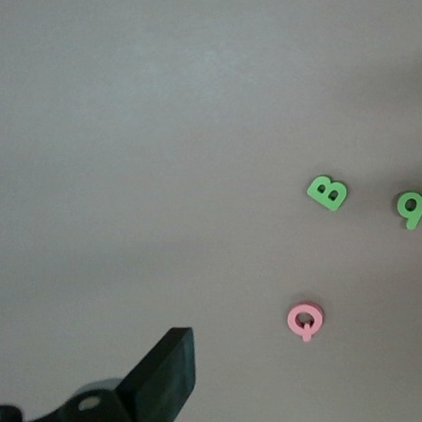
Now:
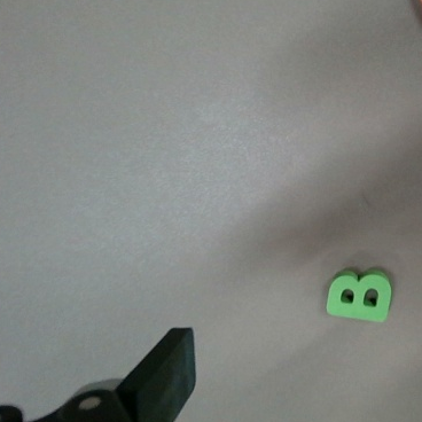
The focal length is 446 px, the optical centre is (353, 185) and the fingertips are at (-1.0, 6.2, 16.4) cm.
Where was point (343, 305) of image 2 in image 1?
[317, 192]
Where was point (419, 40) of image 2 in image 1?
[420, 74]
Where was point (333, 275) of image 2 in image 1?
[317, 175]
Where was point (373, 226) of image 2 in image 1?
[351, 159]
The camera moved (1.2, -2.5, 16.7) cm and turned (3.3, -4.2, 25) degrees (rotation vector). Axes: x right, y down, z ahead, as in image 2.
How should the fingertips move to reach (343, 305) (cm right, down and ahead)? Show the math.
In image 1: (317, 192)
Lens distortion: small
Without the rotation = (317, 192) rotated by (-3.3, 4.2, -25) degrees = (361, 224)
Disparity in y = 224 - 305 = -81 px
Pixels from centre = 224 - 185 = 39 px
Depth = (focal length · move down - pixels from centre · move ahead) / disparity = (446 · (-2.5) - 39 · 16.7) / (-81) = (-1115 - 651.3) / (-81) = -1766.3 / (-81) = 21.8 cm
Right of the camera = (x - centre x) · depth / focal length = (343 - 353) · 21.8 / 446 = -0.5 cm
Down from the camera = (y - centre y) · depth / focal length = (305 - 185) · 21.8 / 446 = 5.9 cm
Offset = (right, down, depth) - fingertips = (-0.5, 5.9, 21.8) - (-1.0, 6.2, 16.4) = (0.5, -0.3, 5.4) cm
Is that point where the fingertips would close? no
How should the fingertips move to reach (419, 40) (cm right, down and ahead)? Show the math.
In image 1: (420, 74)
Lens distortion: small
Without the rotation = (420, 74) rotated by (-3.3, 4.2, -25) degrees = (404, 75)
Disparity in y = 75 - 40 = 35 px
Pixels from centre = 75 - 185 = -110 px
Depth = (focal length · move down - pixels from centre · move ahead) / disparity = (446 · (-2.5) - (-110) · 16.7) / 35 = (-1115 - (-1837)) / 35 = 722 / 35 = 20.6 cm
Right of the camera = (x - centre x) · depth / focal length = (419 - 353) · 20.6 / 446 = 3.0 cm
Down from the camera = (y - centre y) · depth / focal length = (40 - 185) · 20.6 / 446 = -6.7 cm
Offset = (right, down, depth) - fingertips = (3.0, -6.7, 20.6) - (-1.0, 6.2, 16.4) = (4.0, -12.9, 4.2) cm
Is that point where the fingertips would close? no
